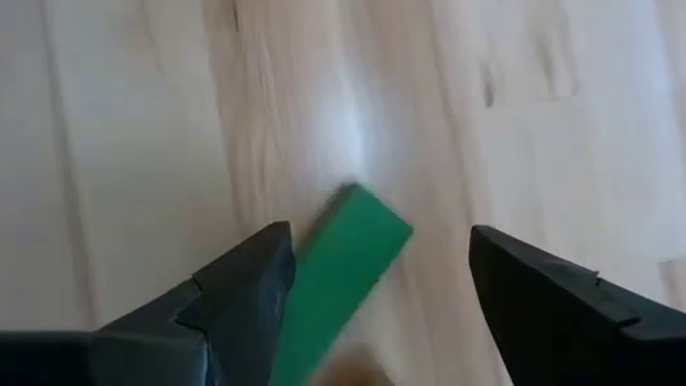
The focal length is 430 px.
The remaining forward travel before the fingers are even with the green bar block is 0.8 in.
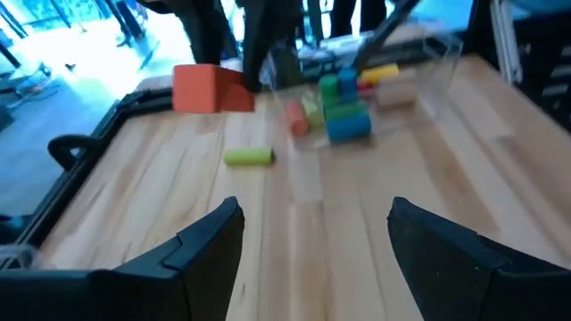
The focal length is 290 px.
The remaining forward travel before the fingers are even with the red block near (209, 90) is 3.4 in.
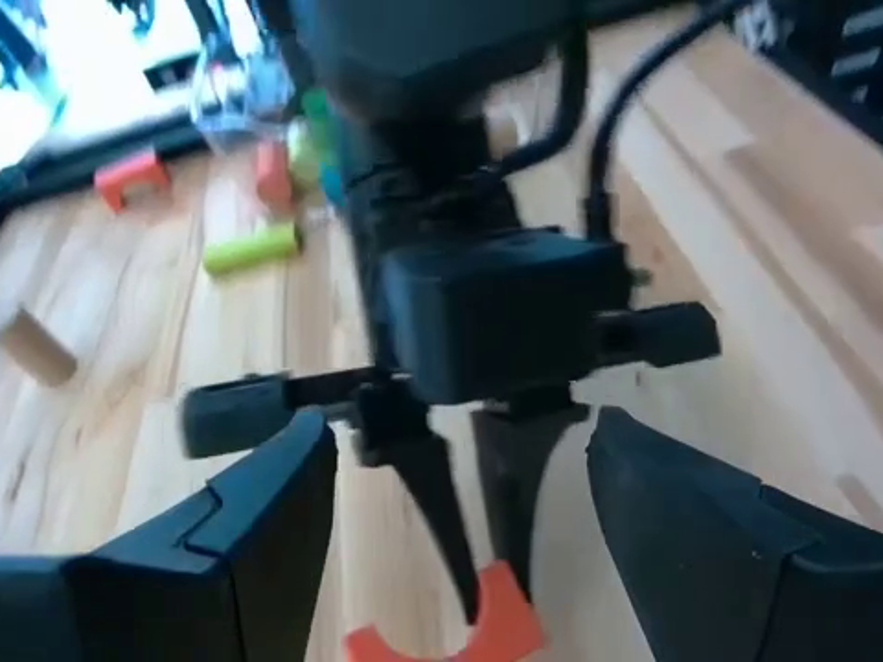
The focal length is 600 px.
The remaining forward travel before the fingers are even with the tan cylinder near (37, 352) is 11.3 in.
